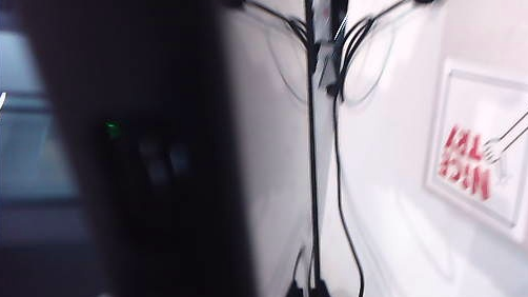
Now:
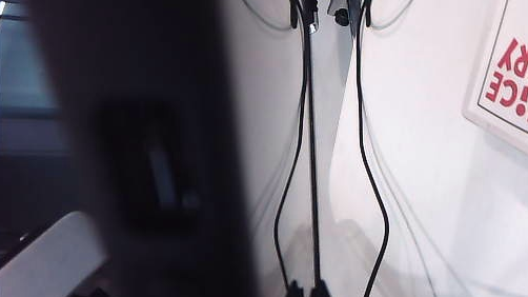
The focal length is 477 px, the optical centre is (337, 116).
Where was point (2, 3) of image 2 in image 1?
[2, 95]
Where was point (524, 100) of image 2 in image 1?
[467, 176]
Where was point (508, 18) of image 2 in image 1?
[449, 108]
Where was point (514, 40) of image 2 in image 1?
[455, 126]
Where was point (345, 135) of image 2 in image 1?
[331, 209]
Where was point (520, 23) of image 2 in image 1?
[458, 112]
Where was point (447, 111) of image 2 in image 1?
[413, 185]
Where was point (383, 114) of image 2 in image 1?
[362, 189]
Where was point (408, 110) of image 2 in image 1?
[382, 185]
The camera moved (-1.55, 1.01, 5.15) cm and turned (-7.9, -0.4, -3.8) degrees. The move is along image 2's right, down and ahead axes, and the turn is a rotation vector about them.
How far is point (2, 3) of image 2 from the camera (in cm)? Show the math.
In image 1: (2, 95)
Lens distortion: small
With the camera's turn undone = (2, 95) rotated by (7.9, 0.4, 3.8) degrees = (5, 6)
Parallax in x = 5 - 2 = 3 px, too small to triangulate
Estimated depth ≈ 342.8 cm
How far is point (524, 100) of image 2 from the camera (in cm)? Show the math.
In image 1: (467, 176)
Lens distortion: small
With the camera's turn undone = (467, 176) rotated by (7.9, 0.4, 3.8) degrees = (467, 119)
Parallax in x = 467 - 524 = -57 px
Pixels from centre = 467 - 337 = 130 px
Depth = (focal length * move right - pixels from centre * move ahead) / parallax = (477 * (-1.55) - 130 * 5.15) / (-57) = (-739.35 - 669.5) / (-57) = -1408.85 / (-57) = 24.7 cm
